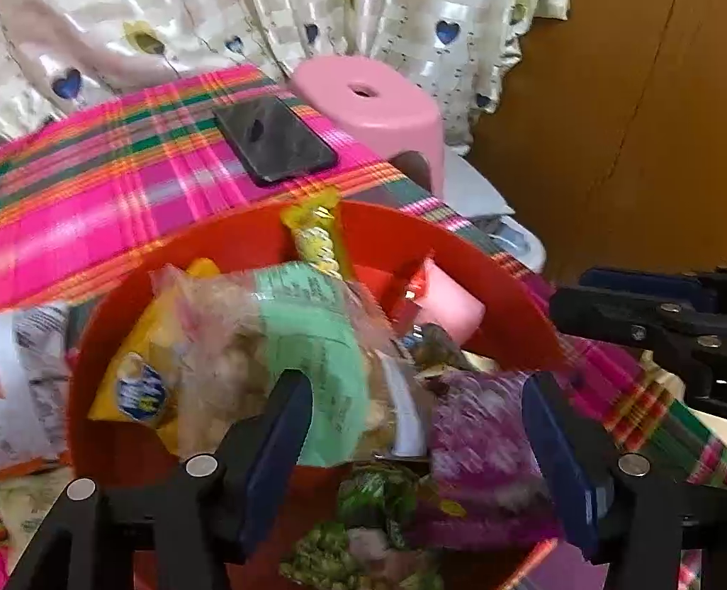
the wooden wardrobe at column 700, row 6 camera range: 45.2 centimeters
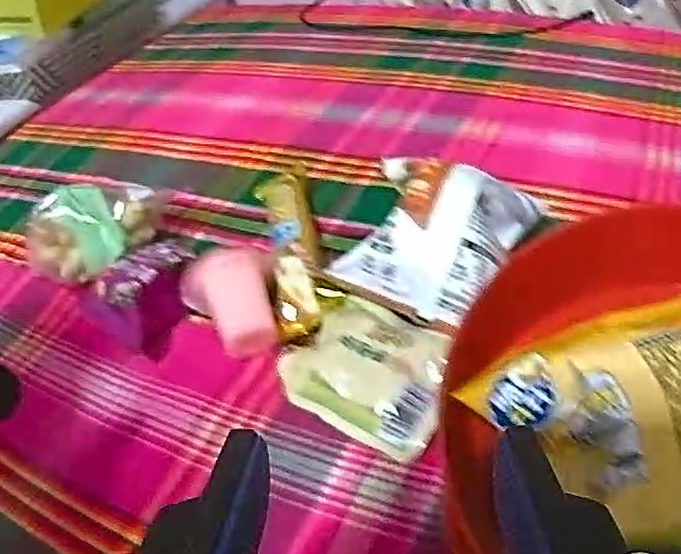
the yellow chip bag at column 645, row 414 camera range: 17.7 centimeters
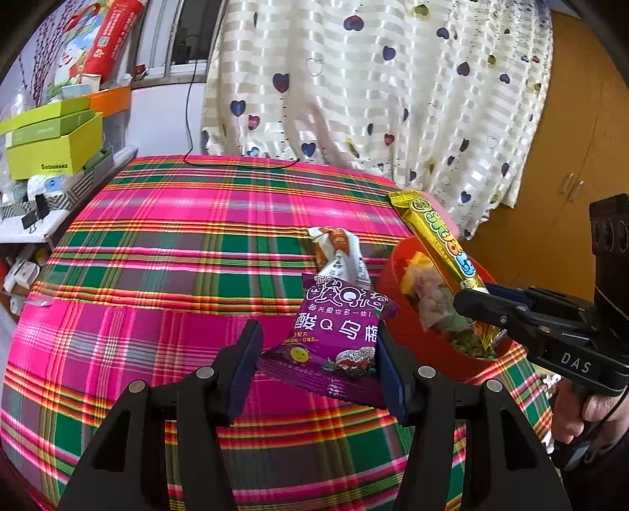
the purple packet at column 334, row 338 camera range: 10.2 centimeters
